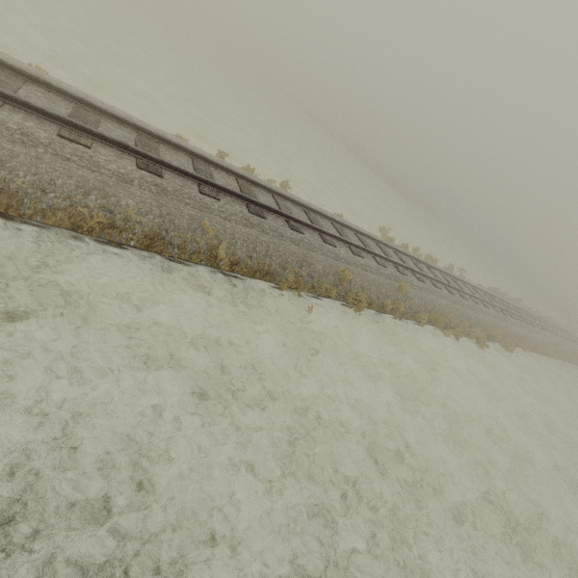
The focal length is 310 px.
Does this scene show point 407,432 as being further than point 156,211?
Yes

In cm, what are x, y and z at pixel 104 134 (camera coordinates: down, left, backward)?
(-326, 387, -643)

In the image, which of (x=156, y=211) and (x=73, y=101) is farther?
(x=73, y=101)

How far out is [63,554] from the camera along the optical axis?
3139mm

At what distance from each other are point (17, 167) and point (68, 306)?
2.39 metres

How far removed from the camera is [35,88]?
668 centimetres

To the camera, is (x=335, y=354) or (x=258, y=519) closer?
(x=258, y=519)

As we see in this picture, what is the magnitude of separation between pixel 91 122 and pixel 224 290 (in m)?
4.79

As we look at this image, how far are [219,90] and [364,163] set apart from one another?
34388 millimetres

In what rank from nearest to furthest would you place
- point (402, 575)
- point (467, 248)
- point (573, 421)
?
point (402, 575), point (573, 421), point (467, 248)

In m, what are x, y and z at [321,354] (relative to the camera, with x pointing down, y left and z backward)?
(1.62, -0.82, -7.80)

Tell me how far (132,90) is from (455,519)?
63.4 feet

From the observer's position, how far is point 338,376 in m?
7.54

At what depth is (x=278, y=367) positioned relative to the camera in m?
6.67

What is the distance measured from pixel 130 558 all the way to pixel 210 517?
954 mm

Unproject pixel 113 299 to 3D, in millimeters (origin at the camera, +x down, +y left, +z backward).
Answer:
(170, 3143, -5558)

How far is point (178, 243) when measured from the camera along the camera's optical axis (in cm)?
638

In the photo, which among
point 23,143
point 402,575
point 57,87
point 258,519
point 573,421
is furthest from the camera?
point 573,421

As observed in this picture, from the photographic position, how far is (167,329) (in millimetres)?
5737

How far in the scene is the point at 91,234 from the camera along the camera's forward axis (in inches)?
217

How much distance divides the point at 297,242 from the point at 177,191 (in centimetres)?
352

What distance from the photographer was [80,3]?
20.3m
